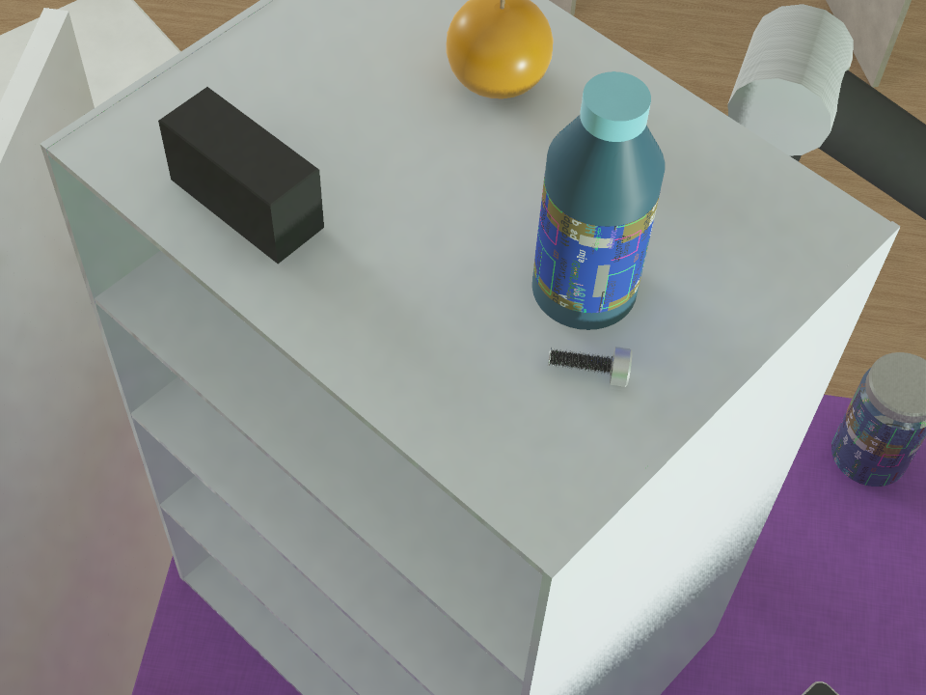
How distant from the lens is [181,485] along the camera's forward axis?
1.120 meters

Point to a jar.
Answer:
(884, 421)

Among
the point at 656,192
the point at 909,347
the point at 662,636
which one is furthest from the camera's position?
the point at 909,347

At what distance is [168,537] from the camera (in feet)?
3.817

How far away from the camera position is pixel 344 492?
2.657 ft

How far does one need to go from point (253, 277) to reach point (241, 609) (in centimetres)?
56.3

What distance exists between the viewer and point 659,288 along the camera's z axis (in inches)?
28.59

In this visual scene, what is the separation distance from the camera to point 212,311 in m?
0.879

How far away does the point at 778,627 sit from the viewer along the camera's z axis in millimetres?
1223

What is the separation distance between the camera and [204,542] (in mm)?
1095

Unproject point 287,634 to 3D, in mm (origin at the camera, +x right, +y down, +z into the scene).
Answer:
(-151, 247, 1200)

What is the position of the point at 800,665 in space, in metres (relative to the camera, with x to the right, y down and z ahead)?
(0.291, 0.275, 1.204)

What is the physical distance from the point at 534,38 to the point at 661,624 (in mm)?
419

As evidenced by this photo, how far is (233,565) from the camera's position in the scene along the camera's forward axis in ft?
3.557

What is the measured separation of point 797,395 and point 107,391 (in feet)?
2.449

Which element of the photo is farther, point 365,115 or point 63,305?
point 63,305

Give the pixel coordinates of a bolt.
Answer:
[600, 363]

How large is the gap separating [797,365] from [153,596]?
105.0 cm

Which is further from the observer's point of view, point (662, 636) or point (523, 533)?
point (662, 636)
